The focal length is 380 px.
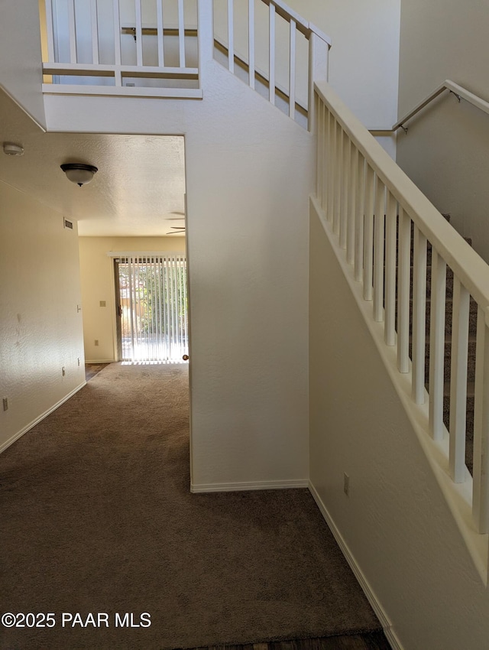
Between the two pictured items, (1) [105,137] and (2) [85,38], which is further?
(2) [85,38]

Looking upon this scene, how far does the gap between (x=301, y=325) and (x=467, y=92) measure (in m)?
1.82

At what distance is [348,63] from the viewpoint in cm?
351

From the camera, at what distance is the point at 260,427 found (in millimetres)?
2473

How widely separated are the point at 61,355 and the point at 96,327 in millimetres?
2658

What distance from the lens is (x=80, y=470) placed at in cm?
286

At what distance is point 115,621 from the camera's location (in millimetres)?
1549

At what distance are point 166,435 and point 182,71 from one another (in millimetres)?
2832

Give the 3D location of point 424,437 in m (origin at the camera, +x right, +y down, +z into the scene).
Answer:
(0.56, 0.35, 1.20)

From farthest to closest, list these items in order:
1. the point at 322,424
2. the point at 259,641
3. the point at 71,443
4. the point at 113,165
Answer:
the point at 71,443
the point at 113,165
the point at 322,424
the point at 259,641

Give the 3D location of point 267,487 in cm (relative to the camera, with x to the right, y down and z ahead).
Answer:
(15, 106, 252)

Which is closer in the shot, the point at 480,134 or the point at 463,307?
the point at 463,307

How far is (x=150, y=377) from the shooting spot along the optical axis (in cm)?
594

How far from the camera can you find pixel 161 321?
7.18 m

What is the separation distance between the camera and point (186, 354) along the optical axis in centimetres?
729

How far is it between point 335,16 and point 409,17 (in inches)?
25.1

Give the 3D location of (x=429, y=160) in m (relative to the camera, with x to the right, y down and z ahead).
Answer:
(1.48, -1.31, 3.06)

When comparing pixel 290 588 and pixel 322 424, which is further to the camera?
pixel 322 424

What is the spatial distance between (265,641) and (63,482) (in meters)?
1.84

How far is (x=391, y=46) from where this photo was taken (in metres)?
3.51

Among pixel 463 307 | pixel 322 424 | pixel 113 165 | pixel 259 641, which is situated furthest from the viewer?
pixel 113 165

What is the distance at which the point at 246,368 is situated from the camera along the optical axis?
2439mm

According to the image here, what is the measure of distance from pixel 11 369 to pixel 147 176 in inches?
80.6
